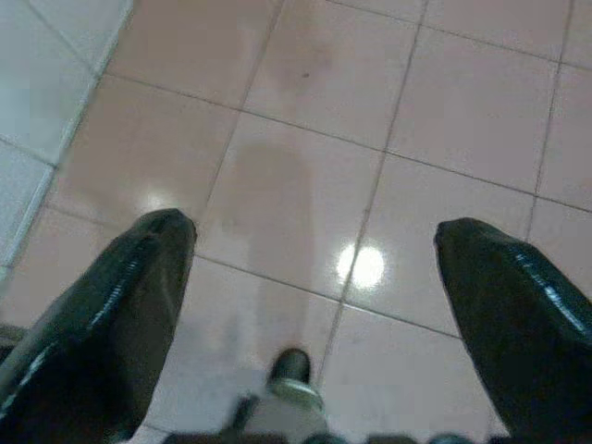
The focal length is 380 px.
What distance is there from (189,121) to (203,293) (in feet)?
1.060

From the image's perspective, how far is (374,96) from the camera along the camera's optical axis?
0.731m

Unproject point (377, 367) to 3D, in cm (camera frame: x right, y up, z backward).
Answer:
(13.8, -25.4, -63.4)

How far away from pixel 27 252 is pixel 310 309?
1.680ft

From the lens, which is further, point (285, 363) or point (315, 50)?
point (315, 50)

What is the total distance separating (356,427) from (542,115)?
67.6 centimetres

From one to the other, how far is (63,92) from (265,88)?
0.382 m

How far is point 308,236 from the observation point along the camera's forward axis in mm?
676

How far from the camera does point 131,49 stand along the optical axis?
2.426ft

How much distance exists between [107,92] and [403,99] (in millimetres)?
571

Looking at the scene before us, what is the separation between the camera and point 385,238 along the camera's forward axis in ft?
2.223

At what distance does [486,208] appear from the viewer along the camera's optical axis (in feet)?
2.277

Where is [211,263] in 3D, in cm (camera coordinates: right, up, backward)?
(-14.9, -8.1, -66.4)

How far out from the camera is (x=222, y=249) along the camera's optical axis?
66.9 centimetres

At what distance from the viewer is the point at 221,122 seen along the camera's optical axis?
0.716m

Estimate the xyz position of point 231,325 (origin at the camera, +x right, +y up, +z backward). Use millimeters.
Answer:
(-110, -184, -643)

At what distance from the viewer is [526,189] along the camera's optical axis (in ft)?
2.306

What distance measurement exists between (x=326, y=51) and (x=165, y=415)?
28.46 inches

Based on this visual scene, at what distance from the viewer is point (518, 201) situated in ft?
2.291
